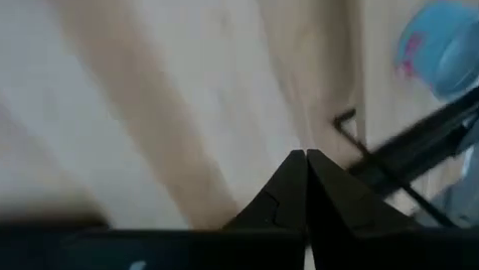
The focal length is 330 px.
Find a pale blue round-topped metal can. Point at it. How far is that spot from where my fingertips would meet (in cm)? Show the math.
Where the fingertips would meet: at (303, 166), depth ≈ 10.9 cm
Pale blue round-topped metal can: at (451, 37), depth ≈ 20.3 cm
Forward = object depth − fingertip depth = 20.3 − 10.9 = 9.4 cm
Right of the fingertips ≈ 10.2 cm
Down from the fingertips ≈ -6.4 cm
Distance = √(forward² + right² + down²) = √(9.4² + 10.2² + (-6.4)²) = 15.3 cm
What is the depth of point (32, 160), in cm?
19.9
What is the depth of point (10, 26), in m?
0.160
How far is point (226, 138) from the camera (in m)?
0.263
